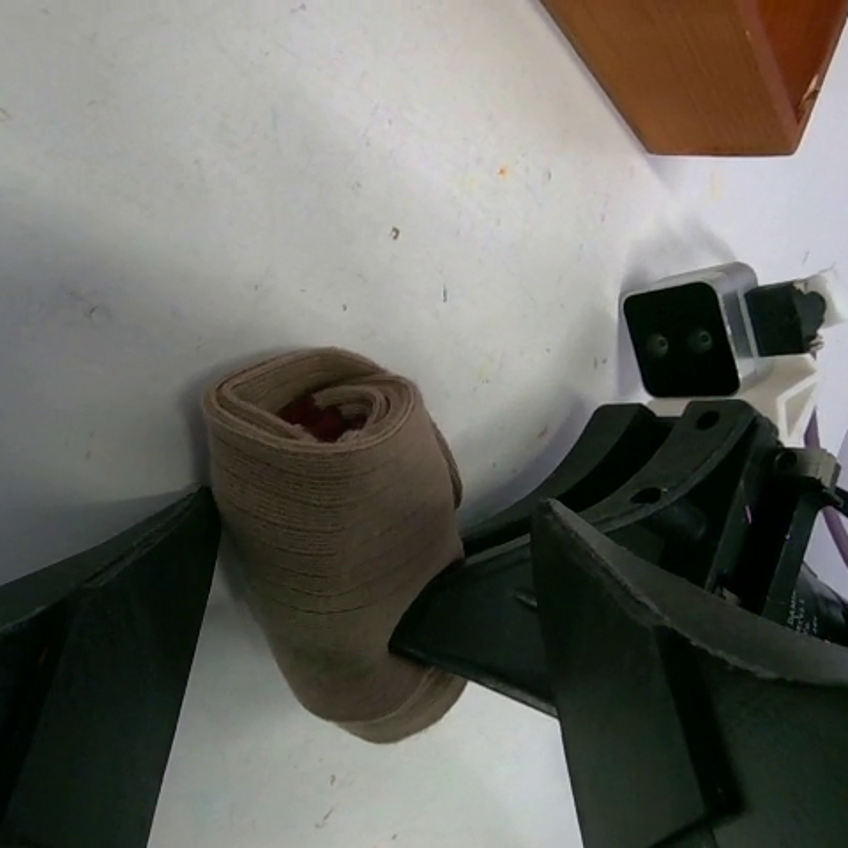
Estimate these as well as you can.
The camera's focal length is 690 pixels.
fingertip distance (the plain tan-brown sock at [340, 525]) ... 1.1 centimetres.
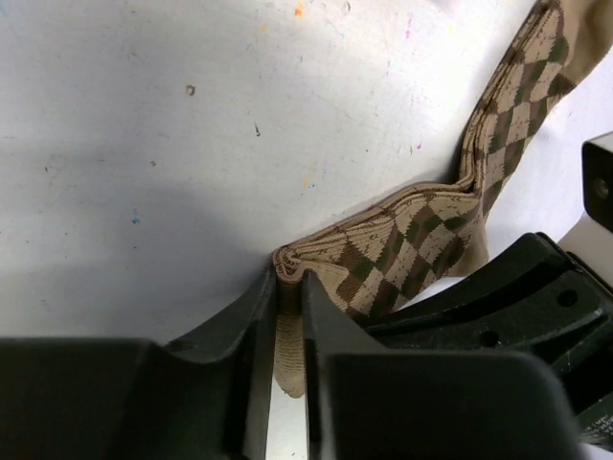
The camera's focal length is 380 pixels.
fingertip distance (the tan sock at [379, 256]) ... 5.6 centimetres.
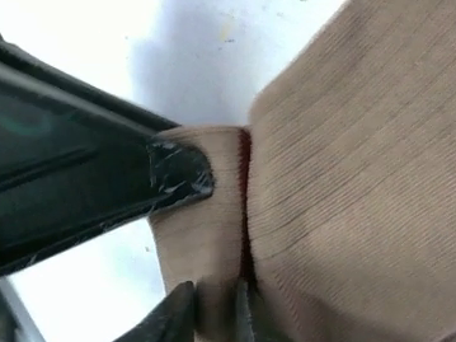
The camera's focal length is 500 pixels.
fingertip distance (the ribbed tan fabric sock at [441, 157]) ... 7.3 centimetres.
